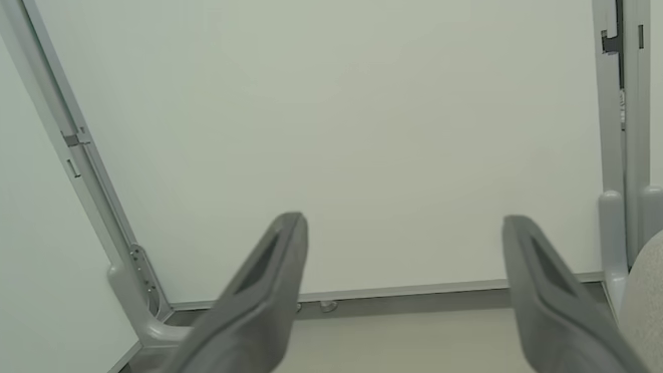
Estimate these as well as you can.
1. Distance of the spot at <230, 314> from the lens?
~87 mm
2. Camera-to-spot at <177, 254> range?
~1126 mm
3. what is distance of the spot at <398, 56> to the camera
~817 mm
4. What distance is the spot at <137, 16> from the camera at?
~928 mm
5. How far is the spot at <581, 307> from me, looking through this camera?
~80 mm
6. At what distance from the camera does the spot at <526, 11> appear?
~732 mm
